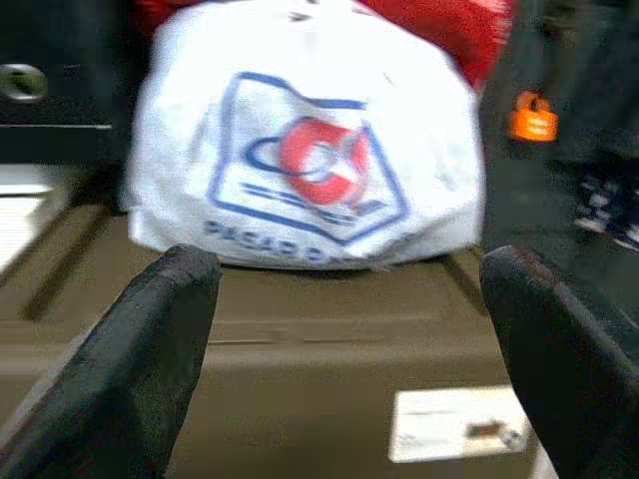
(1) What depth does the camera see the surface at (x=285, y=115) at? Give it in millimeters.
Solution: 274
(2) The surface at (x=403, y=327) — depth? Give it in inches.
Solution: 11.1
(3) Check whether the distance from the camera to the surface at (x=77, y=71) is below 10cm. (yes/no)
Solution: No
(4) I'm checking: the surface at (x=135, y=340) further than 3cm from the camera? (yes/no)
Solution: Yes
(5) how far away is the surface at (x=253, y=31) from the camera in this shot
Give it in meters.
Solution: 0.301
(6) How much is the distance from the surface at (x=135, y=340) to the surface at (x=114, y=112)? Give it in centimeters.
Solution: 30.3
